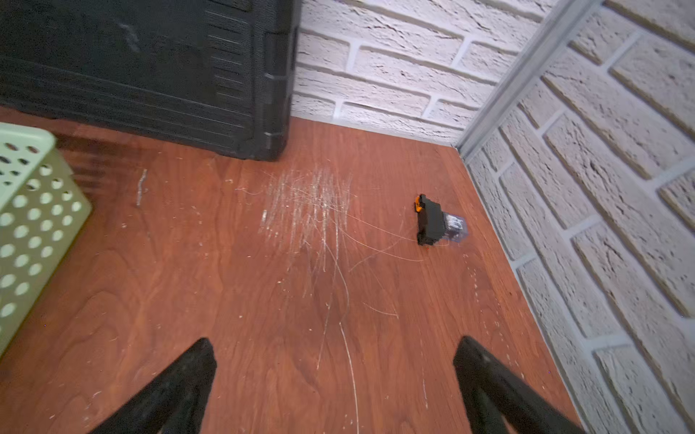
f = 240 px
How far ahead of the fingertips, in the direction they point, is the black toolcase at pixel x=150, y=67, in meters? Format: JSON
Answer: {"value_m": 0.213}
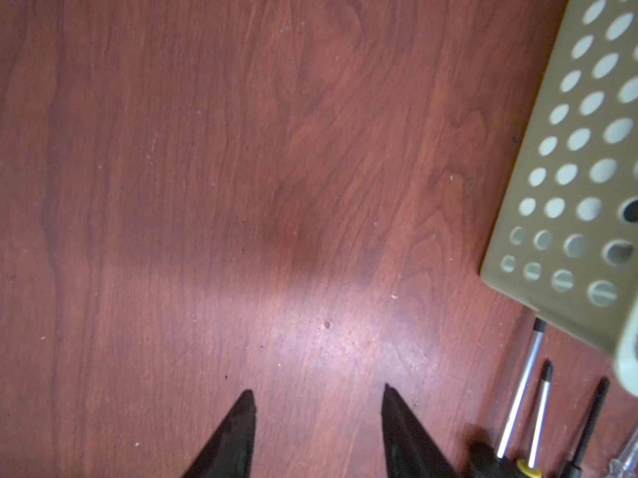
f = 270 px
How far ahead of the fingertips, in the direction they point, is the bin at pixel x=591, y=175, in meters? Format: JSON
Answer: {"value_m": 0.050}
